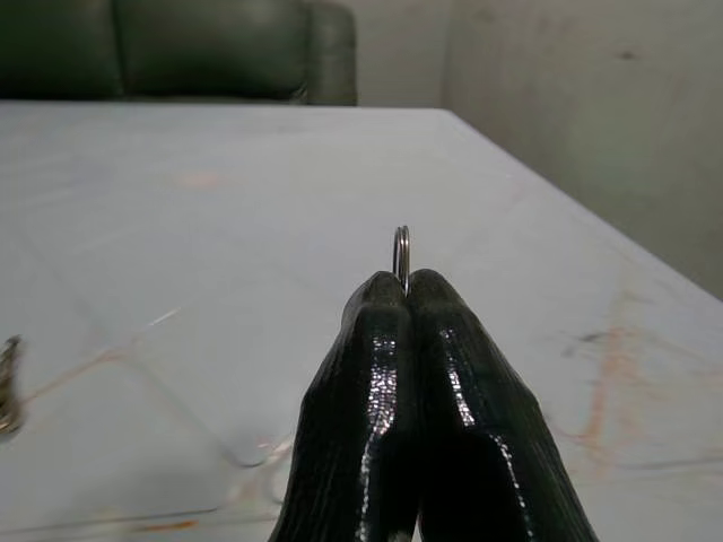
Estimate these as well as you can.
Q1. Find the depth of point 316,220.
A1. 14.6 in.

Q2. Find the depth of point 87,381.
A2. 8.1 in.

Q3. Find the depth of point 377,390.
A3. 2.4 in.

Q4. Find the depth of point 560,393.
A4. 8.2 in.

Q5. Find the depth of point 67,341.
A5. 8.9 in.

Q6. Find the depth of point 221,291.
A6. 10.7 in.

